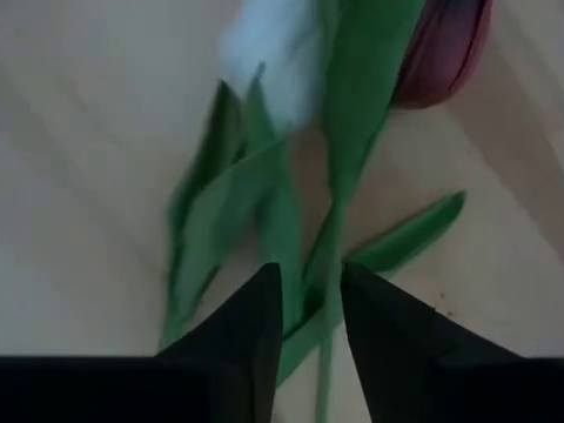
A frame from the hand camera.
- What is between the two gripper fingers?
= A green stem.
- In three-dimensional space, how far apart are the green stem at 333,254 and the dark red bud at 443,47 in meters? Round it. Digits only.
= 0.07
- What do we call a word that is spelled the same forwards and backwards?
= It is called a palindrome.
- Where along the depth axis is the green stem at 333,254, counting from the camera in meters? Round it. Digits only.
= 0.13
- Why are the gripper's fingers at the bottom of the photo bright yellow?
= They aren't yellow; they're black.
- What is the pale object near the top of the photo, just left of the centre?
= It is a white flower bud that looks like a tulip.
